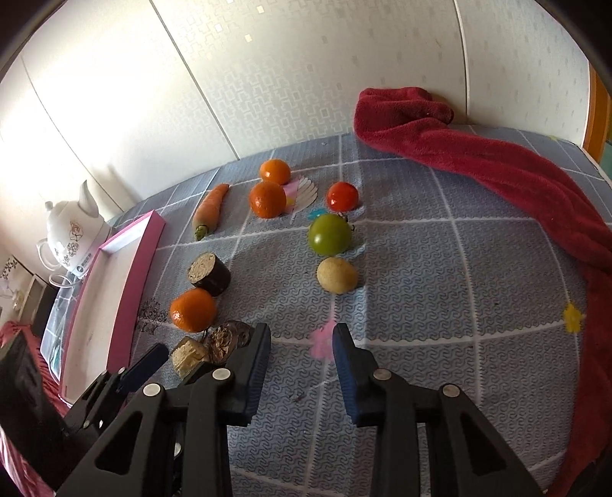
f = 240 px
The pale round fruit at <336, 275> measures 29 mm across.
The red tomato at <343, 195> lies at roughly 202 mm from the camera.
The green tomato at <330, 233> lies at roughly 173 mm from the camera.
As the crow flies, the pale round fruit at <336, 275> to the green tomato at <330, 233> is 34 mm.
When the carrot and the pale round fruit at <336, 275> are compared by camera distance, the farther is the carrot.
